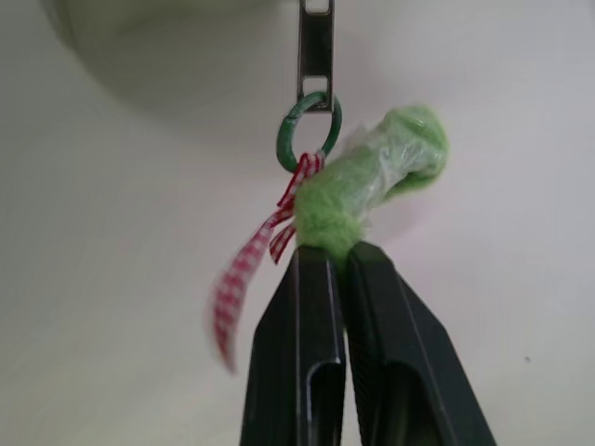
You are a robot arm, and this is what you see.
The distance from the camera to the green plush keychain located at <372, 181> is 0.10 m.
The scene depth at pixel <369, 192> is 0.10 m.
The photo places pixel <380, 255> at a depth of 0.08 m.
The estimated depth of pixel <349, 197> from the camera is 0.09 m.
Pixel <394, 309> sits 0.07 m from the camera.
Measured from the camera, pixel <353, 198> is 0.09 m away.
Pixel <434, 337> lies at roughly 0.06 m from the camera.
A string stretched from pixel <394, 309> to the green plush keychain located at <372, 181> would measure 0.04 m.
